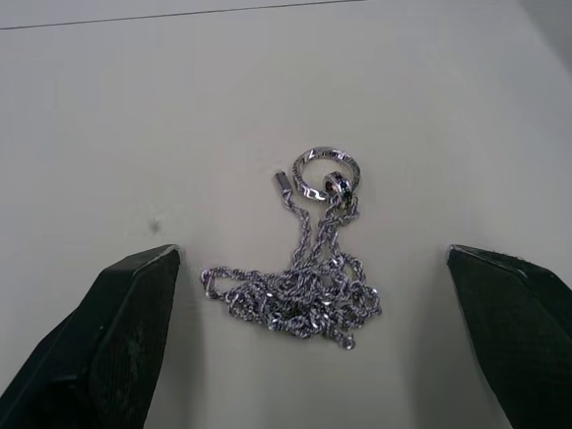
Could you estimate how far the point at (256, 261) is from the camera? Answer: Estimated at 10.2 cm.
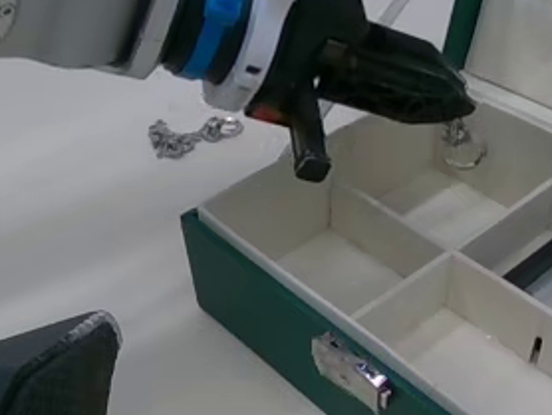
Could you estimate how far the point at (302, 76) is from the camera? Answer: Estimated at 30.5 cm.
